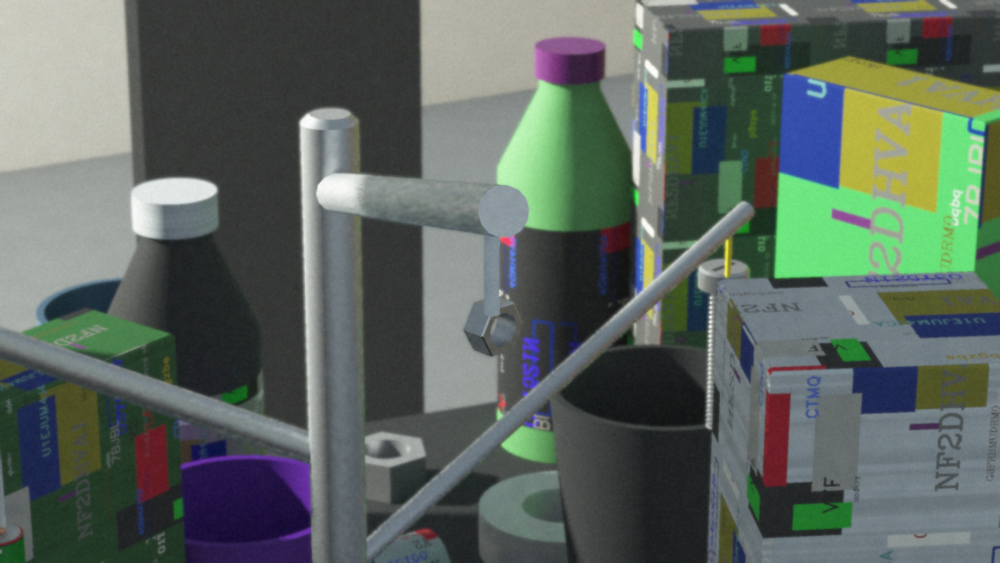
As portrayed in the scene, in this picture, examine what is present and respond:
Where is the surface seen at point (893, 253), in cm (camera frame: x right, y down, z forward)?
(14.5, -1.0, 88.3)

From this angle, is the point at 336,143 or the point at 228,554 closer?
the point at 336,143

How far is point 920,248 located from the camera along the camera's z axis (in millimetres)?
873

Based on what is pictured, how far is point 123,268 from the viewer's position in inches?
146.24

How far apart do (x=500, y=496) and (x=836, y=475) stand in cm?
38.5

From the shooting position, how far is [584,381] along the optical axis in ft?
2.859

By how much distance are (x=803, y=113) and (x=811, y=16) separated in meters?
0.074

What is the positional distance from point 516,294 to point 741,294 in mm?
397

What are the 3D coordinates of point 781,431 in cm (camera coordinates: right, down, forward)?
(6.9, 3.7, 58.9)

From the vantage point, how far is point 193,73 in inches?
88.75

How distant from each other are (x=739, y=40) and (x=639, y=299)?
0.937 ft

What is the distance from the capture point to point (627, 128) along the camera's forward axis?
4450 millimetres

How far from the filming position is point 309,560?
0.783 meters

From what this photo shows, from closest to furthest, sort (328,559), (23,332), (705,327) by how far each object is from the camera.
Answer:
(328,559) < (23,332) < (705,327)

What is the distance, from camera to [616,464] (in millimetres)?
819

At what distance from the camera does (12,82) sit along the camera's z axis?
4.148 m

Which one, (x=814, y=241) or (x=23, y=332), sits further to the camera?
(x=814, y=241)

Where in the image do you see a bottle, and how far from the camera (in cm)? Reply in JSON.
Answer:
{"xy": [563, 228], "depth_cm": 100.9}
